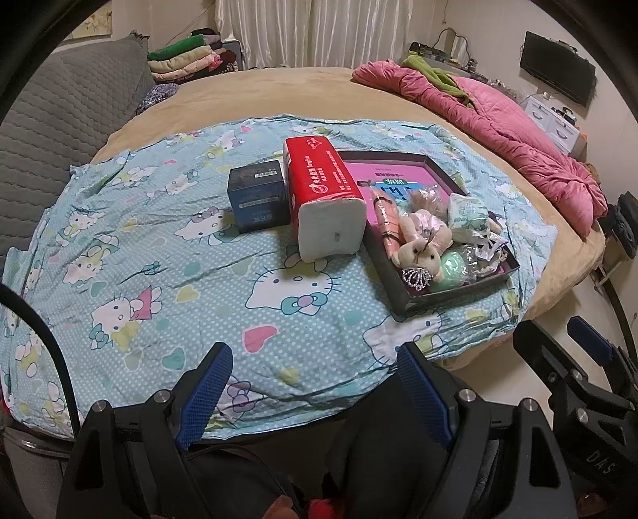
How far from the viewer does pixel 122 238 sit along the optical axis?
0.308 metres

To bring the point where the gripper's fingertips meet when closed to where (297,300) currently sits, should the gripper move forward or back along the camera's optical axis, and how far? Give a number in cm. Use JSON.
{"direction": "forward", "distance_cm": 13.7}

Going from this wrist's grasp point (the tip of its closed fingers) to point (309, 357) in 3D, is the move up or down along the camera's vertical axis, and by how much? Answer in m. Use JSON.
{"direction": "down", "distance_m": 0.042}

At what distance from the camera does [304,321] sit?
0.823 ft

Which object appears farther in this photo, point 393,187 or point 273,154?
point 273,154

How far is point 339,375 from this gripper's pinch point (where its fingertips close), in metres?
0.122

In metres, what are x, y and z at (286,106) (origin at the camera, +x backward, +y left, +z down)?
(-0.643, 0.097, -0.555)

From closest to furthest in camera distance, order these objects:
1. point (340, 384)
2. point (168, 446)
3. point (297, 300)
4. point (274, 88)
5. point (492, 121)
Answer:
point (168, 446)
point (340, 384)
point (297, 300)
point (492, 121)
point (274, 88)

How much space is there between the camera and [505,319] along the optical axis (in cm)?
27.6

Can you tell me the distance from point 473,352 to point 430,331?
104 mm

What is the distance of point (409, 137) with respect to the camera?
0.558m

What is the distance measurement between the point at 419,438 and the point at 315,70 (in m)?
1.837

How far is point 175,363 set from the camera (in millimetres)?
212

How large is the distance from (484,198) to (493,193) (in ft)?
0.195

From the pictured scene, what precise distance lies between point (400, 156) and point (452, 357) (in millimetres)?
384

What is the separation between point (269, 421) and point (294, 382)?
0.058 meters

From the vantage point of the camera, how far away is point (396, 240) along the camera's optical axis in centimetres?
26.4

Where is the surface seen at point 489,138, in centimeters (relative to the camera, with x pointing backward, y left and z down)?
(-59.3, -60.3, -49.1)

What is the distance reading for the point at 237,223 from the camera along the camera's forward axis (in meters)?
0.319

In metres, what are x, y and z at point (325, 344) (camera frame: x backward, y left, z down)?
(-0.242, -0.009, 0.066)

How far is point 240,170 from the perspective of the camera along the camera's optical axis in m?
0.316

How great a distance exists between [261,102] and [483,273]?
836 millimetres

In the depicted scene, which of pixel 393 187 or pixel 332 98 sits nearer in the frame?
pixel 393 187

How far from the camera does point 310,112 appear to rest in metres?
0.614

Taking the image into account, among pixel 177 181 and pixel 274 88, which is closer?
pixel 177 181

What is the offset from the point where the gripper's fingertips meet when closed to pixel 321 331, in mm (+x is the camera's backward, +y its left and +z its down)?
(-117, -6, 18)

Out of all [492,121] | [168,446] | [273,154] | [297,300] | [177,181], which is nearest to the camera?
[168,446]
